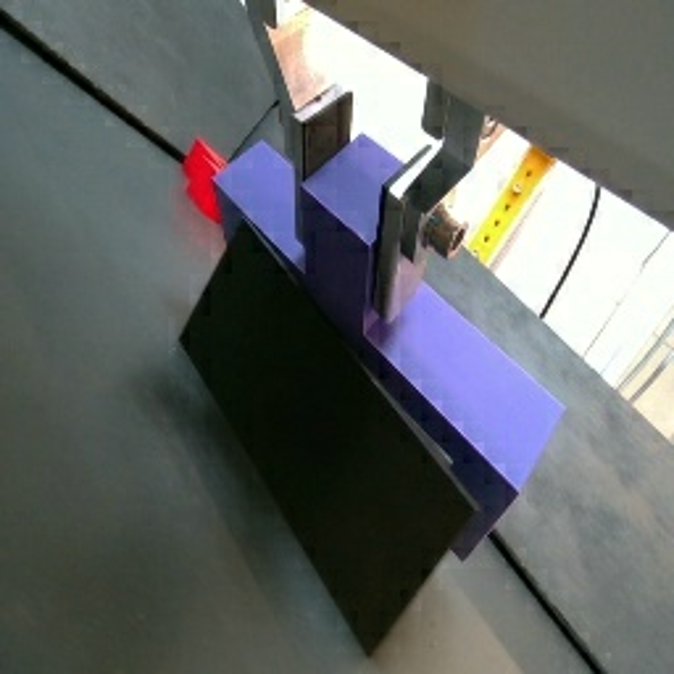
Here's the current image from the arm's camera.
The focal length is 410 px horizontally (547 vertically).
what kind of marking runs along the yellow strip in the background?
it has a row of small dark holes or dots along it.
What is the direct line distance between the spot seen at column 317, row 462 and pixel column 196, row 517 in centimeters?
Just about 4.4 cm.
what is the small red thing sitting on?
the dark grey table surface
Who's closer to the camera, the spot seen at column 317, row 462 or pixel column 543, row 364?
The spot seen at column 317, row 462, I think.
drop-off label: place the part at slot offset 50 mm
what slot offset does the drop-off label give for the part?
the label says the slot offset is 50 mm.
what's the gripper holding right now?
a purple block
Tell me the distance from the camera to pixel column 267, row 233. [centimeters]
17.1 cm, roughly.
